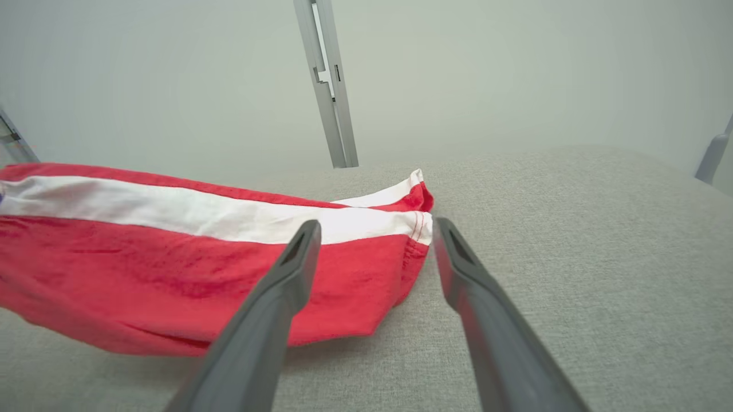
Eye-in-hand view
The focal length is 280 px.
Report the depth value at point x=659, y=337. Use inches. Answer: 6.9
depth check: point x=534, y=67 beyond point x=247, y=336? Answer: yes
Next: point x=341, y=323 or point x=396, y=33, which is closer to the camera? Answer: point x=341, y=323
Tell me how far into the scene point x=659, y=94 sits, measured from the camera. Use inches. Answer: 24.7
How much distance lies between point x=659, y=337 and point x=247, y=336, point to point, in inches? Answer: 9.9
